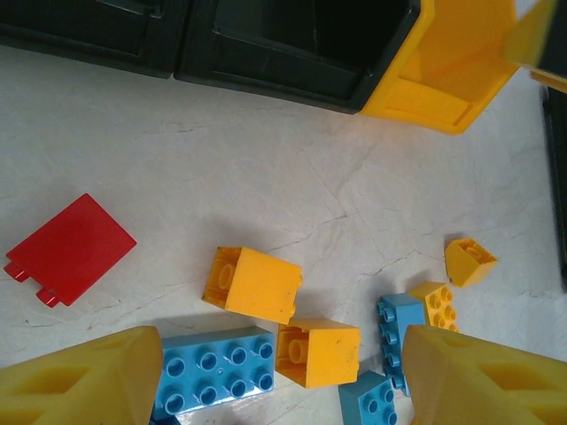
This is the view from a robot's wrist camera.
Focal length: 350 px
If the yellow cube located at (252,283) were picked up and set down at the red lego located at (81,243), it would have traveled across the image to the left.
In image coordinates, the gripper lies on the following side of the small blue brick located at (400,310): left.
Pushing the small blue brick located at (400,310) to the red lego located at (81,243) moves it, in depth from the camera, closer
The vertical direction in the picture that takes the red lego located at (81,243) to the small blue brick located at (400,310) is down.
